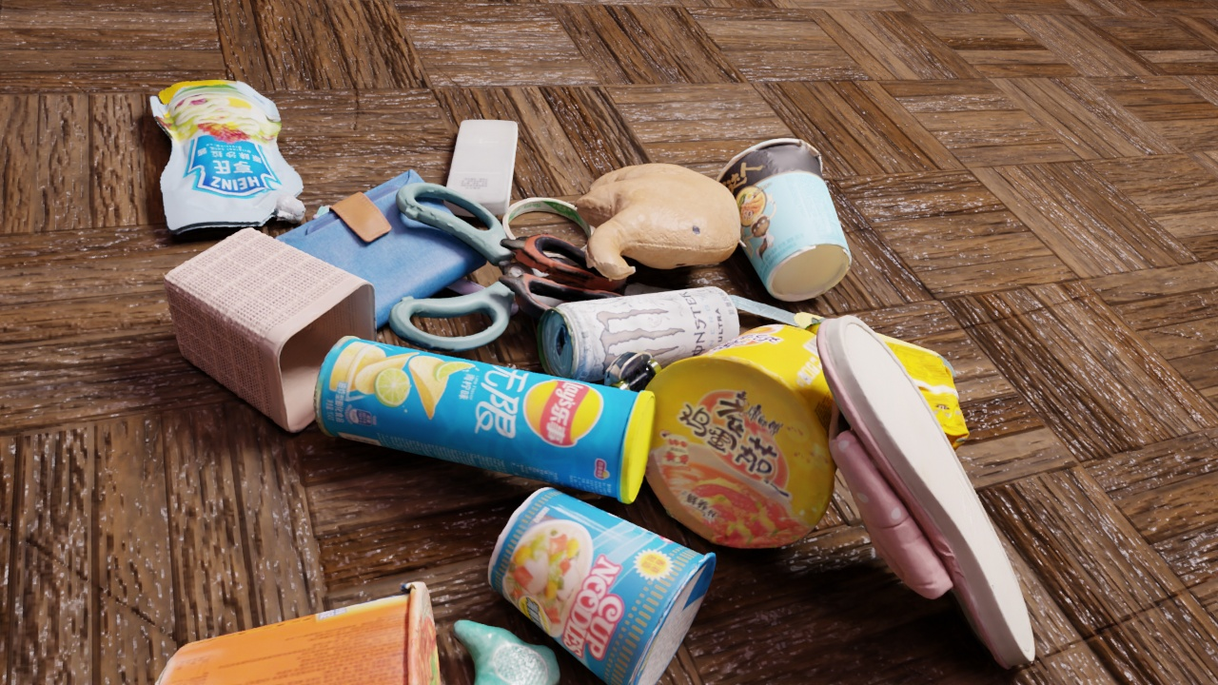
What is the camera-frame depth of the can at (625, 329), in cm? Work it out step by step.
Opposite edges: (537, 347), (739, 323)
Physical size across the view ≈ 15.0 cm
Size in pixels = √((739 − 537)² + (347 − 323)²) = 203 px
Focal length ≈ 870 px
Distance from the camera = focal length × physical size / size in pixels = 870 × 15.0 / 203 = 64.3 cm
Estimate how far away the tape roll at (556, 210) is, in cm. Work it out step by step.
Opposite edges: (501, 225), (593, 227)
Physical size across the view ≈ 8.3 cm
Size in pixels = √((593 − 501)² + (227 − 225)²) = 92 px
Distance from the camera = focal length × physical size / size in pixels = 870 × 8.3 / 92 = 78.5 cm
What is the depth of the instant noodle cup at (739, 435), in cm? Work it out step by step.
Opposite edges: (757, 326), (756, 547)
Physical size across the view ≈ 15.2 cm
Size in pixels = √((757 − 756)² + (547 − 326)²) = 221 px
Distance from the camera = focal length × physical size / size in pixels = 870 × 15.2 / 221 = 59.8 cm
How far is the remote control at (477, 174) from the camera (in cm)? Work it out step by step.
Opposite edges: (495, 119), (496, 215)
Physical size across the view ≈ 9.1 cm
Size in pixels = √((496 − 495)² + (215 − 119)²) = 96 px
Distance from the camera = focal length × physical size / size in pixels = 870 × 9.1 / 96 = 82.5 cm
